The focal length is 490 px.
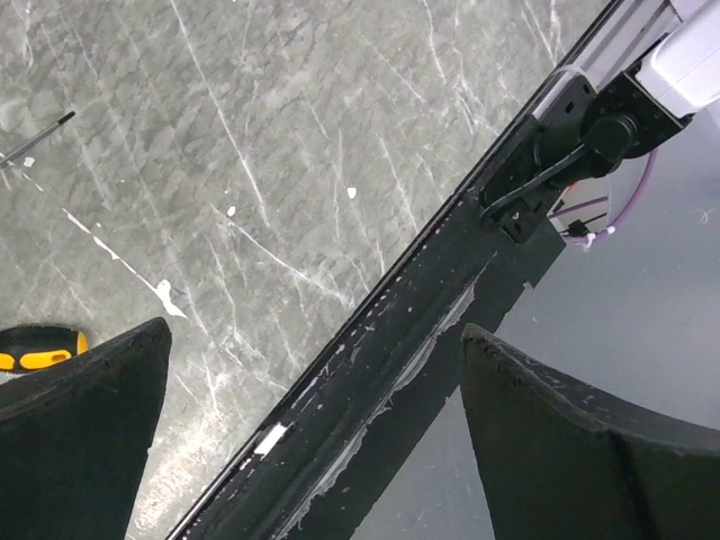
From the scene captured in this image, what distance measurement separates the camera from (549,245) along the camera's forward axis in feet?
1.702

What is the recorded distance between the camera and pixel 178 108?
36.5 centimetres

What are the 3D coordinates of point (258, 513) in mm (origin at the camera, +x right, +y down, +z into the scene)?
(-82, 195, 381)

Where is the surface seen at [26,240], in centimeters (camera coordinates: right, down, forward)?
(-23.0, -2.1, 32.0)

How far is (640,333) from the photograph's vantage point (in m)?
0.578

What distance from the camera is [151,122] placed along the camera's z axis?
35.6 centimetres

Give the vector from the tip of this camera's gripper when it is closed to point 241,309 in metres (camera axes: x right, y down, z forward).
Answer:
(-0.081, 0.013, 0.234)

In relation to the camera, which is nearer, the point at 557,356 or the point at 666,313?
the point at 557,356

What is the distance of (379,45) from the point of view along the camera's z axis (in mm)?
442

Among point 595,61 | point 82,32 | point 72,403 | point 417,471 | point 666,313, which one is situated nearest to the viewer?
point 72,403

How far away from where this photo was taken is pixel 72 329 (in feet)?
1.083

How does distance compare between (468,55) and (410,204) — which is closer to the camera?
(410,204)

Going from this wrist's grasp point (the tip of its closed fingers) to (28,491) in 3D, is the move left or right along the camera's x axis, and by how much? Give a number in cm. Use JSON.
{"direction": "left", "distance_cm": 4.1}

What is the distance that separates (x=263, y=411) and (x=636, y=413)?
1.116 feet

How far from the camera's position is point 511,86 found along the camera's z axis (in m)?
0.507

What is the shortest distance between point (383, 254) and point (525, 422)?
342mm

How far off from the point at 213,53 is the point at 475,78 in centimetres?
25.6

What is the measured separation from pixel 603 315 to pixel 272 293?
1.238ft

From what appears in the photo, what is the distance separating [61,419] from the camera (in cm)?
8.5

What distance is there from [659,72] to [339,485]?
1.353 ft

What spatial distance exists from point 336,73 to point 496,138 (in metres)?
0.181

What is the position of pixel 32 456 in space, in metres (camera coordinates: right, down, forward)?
(-0.055, 0.031, 0.077)

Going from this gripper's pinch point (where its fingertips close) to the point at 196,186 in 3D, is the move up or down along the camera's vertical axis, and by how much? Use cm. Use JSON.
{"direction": "up", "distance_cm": 8.3}

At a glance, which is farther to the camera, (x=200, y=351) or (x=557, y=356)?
(x=557, y=356)

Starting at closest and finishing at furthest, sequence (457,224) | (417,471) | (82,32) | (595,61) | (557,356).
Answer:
(82,32), (417,471), (457,224), (557,356), (595,61)

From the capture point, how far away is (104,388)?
0.102 metres

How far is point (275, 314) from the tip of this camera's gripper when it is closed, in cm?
25.2
